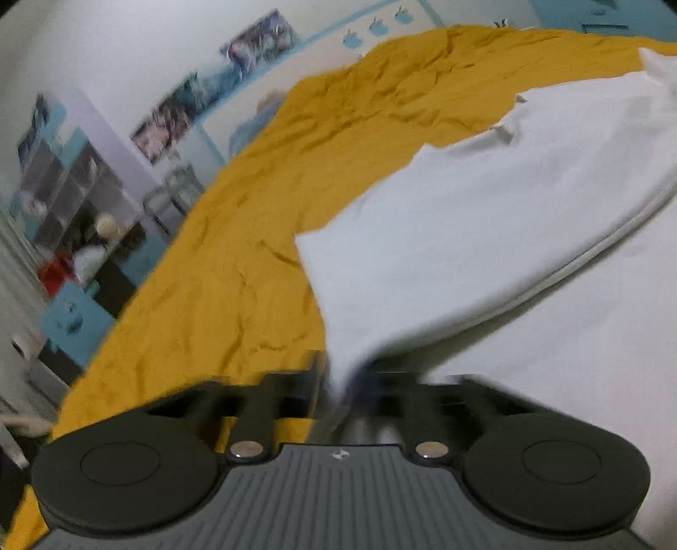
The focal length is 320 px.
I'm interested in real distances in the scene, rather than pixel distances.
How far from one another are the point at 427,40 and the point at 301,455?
1528 mm

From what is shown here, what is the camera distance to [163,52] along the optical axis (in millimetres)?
1419

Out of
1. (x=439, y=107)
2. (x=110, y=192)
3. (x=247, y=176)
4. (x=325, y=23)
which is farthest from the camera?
(x=110, y=192)

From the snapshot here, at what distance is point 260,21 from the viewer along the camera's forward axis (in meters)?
1.38

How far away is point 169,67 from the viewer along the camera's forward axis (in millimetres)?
1497

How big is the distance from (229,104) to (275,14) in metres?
0.66

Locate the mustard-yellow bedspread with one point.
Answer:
(228, 262)

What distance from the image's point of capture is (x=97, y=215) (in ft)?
6.23

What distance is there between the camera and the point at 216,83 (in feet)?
5.28

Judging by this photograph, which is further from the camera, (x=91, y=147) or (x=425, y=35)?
(x=91, y=147)

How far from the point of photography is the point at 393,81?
1.01m

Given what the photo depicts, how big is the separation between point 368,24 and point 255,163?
46.00 inches

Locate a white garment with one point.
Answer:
(486,220)

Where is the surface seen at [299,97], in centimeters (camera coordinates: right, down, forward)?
(-19.8, -87.8, 130.4)

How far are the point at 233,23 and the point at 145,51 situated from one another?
658 millimetres

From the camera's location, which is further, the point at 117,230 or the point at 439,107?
the point at 117,230

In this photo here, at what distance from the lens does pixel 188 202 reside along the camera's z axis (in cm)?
180.0

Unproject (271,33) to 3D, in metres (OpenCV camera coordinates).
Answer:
(-0.424, -1.506, 1.434)

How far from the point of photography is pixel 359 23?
1.37 metres
